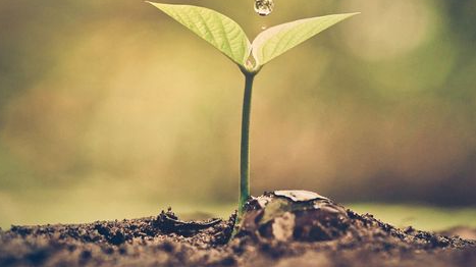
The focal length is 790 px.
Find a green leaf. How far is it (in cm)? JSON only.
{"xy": [289, 36], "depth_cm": 16.7}
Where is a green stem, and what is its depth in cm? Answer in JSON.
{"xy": [246, 144], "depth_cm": 16.5}
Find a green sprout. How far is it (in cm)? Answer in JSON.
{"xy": [247, 57], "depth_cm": 16.7}
